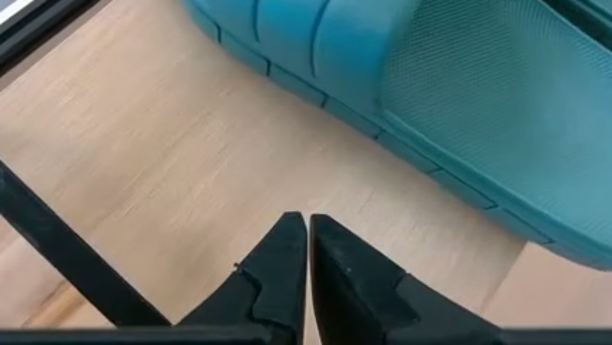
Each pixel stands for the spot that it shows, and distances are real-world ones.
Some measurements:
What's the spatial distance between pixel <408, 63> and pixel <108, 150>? 12.1cm
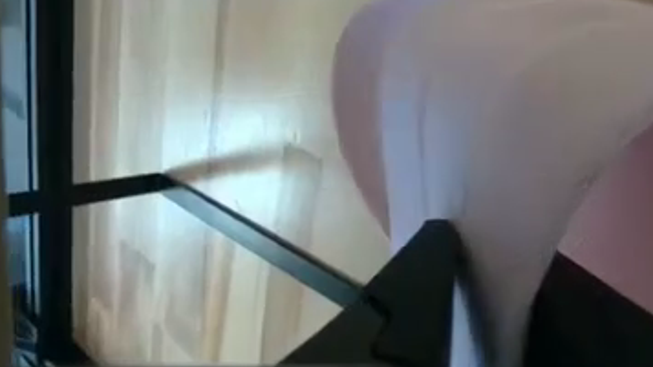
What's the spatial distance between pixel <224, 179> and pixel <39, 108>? 16.4cm
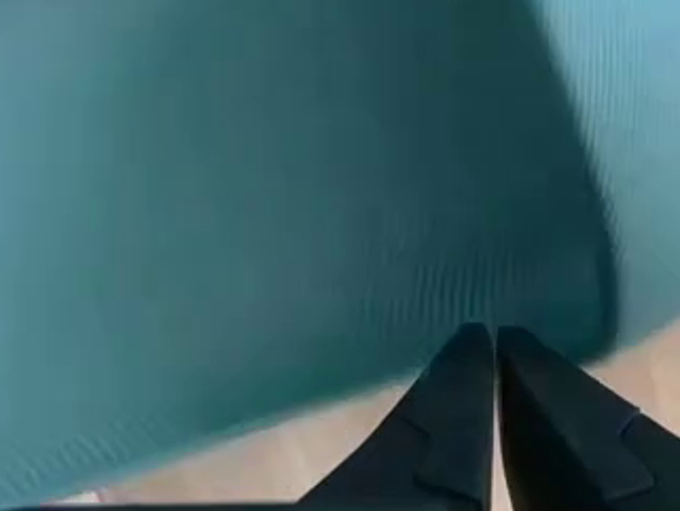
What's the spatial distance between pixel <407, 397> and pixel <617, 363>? 8.0cm
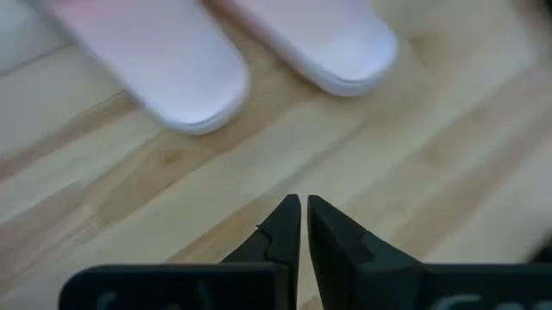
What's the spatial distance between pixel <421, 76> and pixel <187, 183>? 26.8cm
